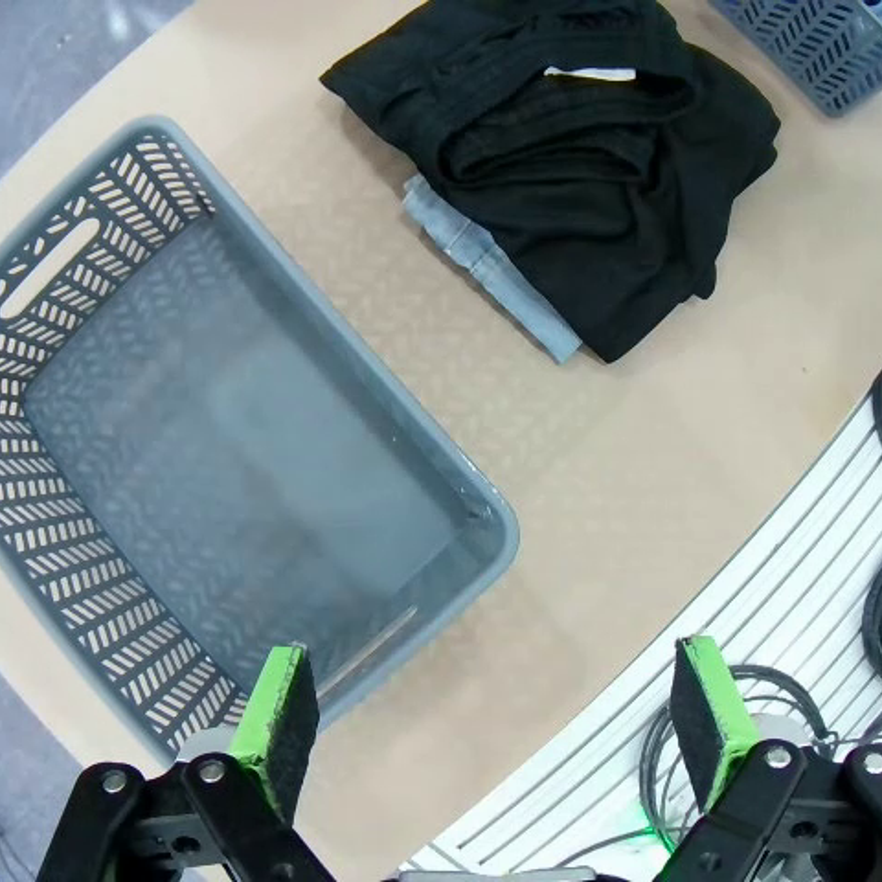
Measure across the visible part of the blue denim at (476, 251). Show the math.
Real span ≈ 15.4 cm
Edge pixels: (407, 182), (574, 350)
Apparent span = √((574 - 407)² + (350 - 182)²) = 237 px
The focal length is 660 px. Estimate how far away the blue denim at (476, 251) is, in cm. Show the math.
Depth = focal length · real span / apparent span = 660 · 15.4 / 237 = 42.9 cm
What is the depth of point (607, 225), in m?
0.383
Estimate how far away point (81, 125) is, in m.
0.410
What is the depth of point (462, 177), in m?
0.367
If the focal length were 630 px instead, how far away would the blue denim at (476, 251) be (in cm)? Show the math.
Depth = focal length · real span / apparent span = 630 · 15.4 / 237 = 40.9 cm
